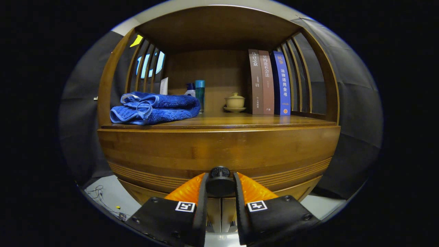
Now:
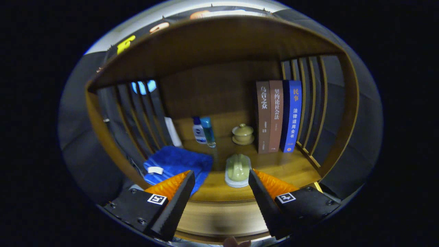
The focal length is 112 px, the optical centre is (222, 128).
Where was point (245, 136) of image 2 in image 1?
[236, 99]
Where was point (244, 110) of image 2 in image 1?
[237, 86]
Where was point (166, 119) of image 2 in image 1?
[162, 80]
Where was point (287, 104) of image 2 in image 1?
[275, 67]
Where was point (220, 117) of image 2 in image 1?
[213, 90]
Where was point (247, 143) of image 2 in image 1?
[239, 109]
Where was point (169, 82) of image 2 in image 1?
[175, 58]
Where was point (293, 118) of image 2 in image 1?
[282, 76]
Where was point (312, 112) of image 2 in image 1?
[297, 72]
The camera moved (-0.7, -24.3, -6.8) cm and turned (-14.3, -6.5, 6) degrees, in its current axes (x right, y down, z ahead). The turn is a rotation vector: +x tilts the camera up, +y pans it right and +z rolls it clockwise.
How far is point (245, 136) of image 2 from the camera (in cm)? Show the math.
In image 1: (236, 99)
Lens distortion: too large to triangulate
Estimated depth ≈ 40.4 cm
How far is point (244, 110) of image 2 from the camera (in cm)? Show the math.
In image 1: (237, 86)
Lens distortion: too large to triangulate
Estimated depth ≈ 45.3 cm
